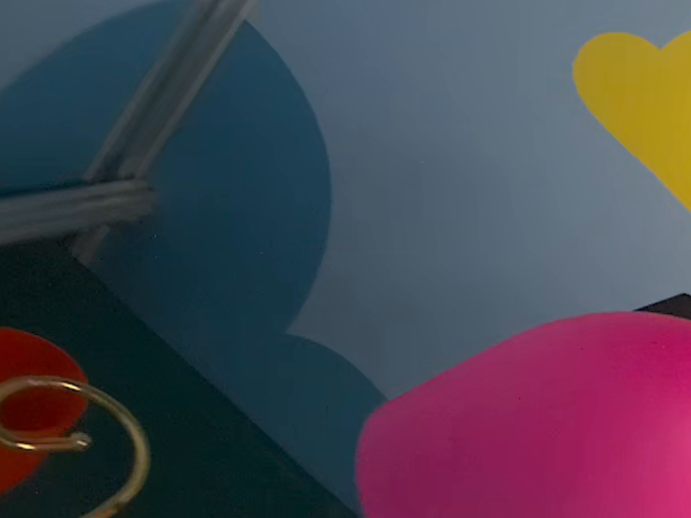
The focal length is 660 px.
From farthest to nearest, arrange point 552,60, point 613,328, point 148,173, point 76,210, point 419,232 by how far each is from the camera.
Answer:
point 148,173
point 76,210
point 419,232
point 552,60
point 613,328

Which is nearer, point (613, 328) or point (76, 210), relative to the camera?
point (613, 328)

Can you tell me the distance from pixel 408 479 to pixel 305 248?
2.091 feet

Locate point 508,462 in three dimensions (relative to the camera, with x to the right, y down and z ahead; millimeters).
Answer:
(44, 50, 176)

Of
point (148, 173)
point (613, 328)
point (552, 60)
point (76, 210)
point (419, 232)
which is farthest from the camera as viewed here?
point (148, 173)

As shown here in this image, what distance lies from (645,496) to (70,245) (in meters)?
0.842

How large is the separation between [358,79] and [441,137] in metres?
0.110

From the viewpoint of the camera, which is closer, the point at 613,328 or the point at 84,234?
the point at 613,328

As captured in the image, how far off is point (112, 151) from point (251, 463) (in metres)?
0.363

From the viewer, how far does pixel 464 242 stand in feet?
2.452

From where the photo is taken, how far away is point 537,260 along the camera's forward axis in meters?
0.715

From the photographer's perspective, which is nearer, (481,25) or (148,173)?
(481,25)

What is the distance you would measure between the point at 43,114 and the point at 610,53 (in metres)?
0.552

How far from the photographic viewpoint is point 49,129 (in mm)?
782

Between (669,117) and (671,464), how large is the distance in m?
0.559

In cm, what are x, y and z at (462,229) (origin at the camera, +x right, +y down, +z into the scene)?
(13.2, -2.8, 74.5)

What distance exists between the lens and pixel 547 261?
71.1cm

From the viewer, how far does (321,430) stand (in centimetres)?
87.6

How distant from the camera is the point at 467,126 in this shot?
716 millimetres

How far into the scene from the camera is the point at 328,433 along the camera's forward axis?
0.873 meters

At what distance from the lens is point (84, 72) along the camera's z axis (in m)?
0.753

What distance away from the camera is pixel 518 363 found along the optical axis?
185 millimetres

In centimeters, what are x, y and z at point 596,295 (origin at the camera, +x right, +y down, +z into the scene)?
(27.3, 4.1, 69.5)
